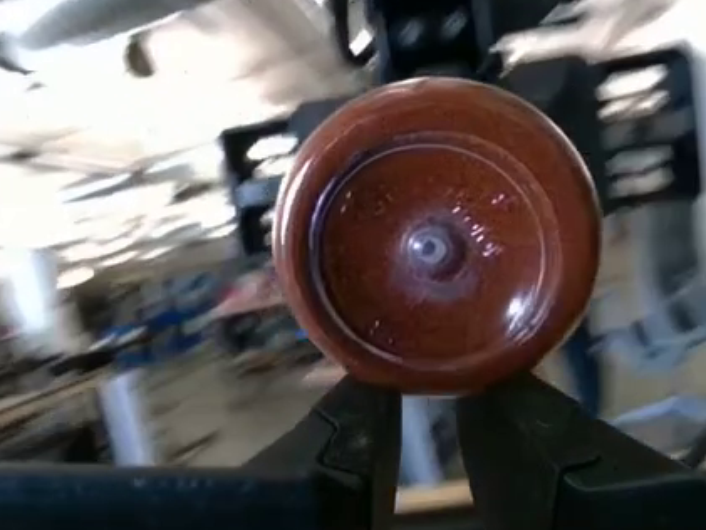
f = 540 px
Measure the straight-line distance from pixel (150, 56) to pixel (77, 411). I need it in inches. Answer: approximately 94.9 inches
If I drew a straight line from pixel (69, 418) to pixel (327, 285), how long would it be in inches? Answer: approximately 157.8 inches
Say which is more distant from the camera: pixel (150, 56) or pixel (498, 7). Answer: pixel (150, 56)
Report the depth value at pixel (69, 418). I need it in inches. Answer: approximately 138.8 inches
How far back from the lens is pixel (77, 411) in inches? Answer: approximately 140.3 inches
